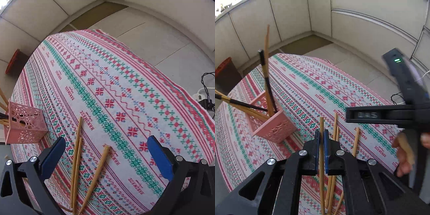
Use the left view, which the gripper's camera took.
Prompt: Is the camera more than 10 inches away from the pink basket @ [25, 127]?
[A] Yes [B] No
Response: [B] No

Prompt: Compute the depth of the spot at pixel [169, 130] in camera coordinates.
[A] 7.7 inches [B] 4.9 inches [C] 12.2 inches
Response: [B] 4.9 inches

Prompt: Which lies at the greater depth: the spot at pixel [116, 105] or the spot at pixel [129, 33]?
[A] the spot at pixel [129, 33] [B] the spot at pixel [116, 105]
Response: [A] the spot at pixel [129, 33]

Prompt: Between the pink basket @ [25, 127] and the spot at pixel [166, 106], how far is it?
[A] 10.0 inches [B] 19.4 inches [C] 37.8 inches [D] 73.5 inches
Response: [A] 10.0 inches

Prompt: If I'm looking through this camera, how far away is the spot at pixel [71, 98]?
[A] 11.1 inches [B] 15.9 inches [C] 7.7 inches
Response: [C] 7.7 inches

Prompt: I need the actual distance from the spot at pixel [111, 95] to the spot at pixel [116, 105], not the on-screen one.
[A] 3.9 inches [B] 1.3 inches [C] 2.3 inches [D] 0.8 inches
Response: [D] 0.8 inches

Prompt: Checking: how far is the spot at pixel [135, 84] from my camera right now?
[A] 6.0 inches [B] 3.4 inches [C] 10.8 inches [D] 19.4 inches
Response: [A] 6.0 inches

